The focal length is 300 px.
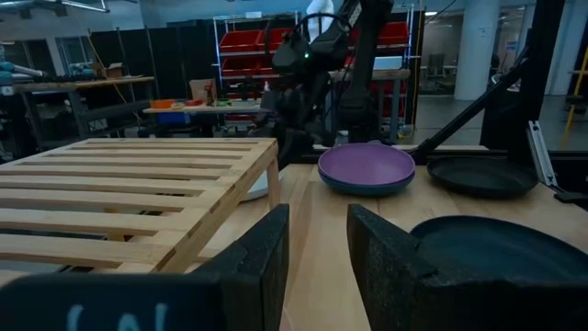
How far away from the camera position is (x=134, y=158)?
0.28m

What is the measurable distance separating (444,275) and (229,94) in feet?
12.50

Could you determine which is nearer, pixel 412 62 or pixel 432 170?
pixel 432 170

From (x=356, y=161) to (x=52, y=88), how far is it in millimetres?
4039

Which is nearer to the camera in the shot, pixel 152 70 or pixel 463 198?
pixel 463 198

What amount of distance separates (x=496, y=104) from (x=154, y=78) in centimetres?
487.1

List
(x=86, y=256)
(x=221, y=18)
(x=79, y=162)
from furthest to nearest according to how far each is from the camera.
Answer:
(x=221, y=18), (x=79, y=162), (x=86, y=256)

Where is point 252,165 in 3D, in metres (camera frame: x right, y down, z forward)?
(-0.038, -0.003, 0.258)

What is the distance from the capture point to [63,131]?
354.3cm

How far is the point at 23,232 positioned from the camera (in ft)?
0.58

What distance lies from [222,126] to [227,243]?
3.24 m

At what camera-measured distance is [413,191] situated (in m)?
0.59

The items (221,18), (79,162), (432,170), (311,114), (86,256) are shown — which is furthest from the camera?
(221,18)

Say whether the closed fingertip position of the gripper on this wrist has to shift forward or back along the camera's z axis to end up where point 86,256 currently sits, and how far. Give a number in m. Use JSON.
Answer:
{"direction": "forward", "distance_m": 0.026}

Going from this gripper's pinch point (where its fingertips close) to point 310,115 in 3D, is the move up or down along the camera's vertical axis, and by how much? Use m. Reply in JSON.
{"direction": "up", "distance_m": 0.117}

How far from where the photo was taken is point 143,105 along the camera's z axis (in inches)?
146.36

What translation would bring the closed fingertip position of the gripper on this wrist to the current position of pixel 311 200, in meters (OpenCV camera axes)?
(0.020, 0.042, 0.460)

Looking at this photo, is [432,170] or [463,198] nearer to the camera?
[463,198]

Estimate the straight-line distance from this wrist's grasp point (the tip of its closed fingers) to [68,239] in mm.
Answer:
134

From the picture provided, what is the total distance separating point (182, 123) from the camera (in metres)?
3.44

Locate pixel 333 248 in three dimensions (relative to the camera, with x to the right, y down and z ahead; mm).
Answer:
(53, 112, 419)

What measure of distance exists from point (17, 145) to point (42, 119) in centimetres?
41.1

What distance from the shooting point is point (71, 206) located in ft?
0.65

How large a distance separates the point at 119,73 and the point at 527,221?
5.00 meters

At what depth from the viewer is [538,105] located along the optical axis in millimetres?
643

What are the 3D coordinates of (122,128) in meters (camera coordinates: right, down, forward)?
(-2.158, -0.504, 3.679)

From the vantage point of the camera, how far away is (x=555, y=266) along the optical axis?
0.34 meters
